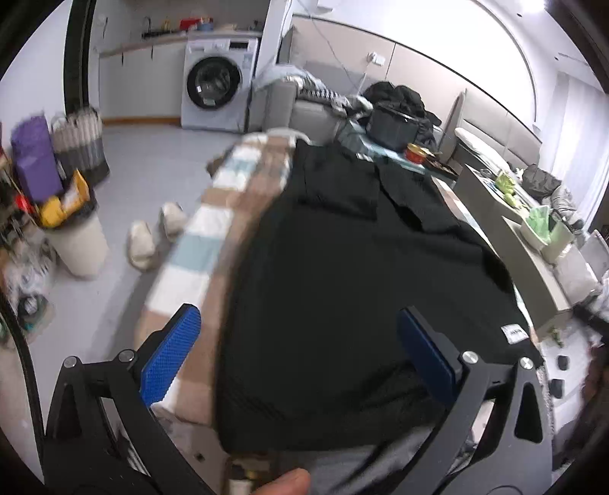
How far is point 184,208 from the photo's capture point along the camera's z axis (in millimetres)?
1194

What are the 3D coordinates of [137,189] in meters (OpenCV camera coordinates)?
(-1.031, -0.328, 1.240)

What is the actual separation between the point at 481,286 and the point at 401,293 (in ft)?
0.809

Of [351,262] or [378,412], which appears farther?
[351,262]

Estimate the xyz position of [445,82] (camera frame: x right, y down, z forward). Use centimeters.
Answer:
(188.7, -202.3, 208.7)

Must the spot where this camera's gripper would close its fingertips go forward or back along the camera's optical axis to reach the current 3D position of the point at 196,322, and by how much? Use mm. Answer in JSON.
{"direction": "back", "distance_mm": 26}

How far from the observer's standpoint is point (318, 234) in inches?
15.57

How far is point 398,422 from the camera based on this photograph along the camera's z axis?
0.190 m

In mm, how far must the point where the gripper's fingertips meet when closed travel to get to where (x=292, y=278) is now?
191

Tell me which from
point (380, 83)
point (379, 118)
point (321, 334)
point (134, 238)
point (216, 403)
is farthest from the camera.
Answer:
point (380, 83)

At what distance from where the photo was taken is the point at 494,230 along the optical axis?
0.696 m

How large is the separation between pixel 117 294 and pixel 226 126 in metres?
1.882

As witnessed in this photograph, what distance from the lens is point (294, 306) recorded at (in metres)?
0.287

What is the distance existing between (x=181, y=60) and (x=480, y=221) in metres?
2.657

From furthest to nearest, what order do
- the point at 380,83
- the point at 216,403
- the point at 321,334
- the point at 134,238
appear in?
1. the point at 380,83
2. the point at 134,238
3. the point at 321,334
4. the point at 216,403

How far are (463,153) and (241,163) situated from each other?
300.8 cm

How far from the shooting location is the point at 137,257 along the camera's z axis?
2.703 ft

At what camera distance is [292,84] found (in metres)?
1.577

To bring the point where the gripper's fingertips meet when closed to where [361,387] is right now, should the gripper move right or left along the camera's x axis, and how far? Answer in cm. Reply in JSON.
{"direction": "right", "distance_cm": 7.1}

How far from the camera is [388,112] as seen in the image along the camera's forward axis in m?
1.195

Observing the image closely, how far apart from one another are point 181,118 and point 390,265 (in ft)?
8.115

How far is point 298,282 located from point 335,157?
0.457 metres

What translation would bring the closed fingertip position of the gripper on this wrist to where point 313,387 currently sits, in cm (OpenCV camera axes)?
(1.6, 12.1, 8.4)

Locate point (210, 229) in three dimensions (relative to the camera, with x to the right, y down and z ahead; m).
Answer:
(-0.142, -0.017, 0.365)

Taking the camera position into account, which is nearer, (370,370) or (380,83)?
(370,370)

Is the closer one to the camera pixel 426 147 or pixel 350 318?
pixel 350 318

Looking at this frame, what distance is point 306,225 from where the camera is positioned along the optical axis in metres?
0.406
